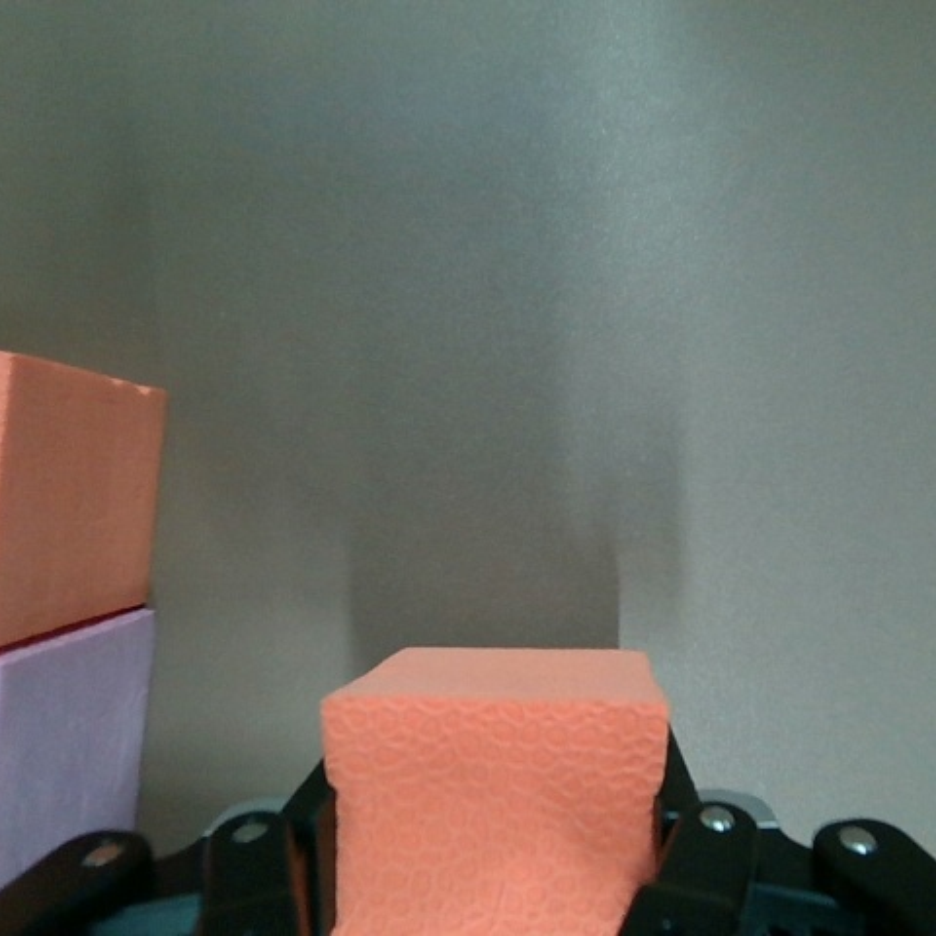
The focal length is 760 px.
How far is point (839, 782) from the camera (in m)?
0.21
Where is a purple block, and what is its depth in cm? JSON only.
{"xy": [36, 722], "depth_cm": 15.9}
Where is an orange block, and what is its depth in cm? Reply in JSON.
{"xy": [43, 449], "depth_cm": 15.7}
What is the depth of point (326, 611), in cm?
20.7
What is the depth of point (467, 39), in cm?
21.3
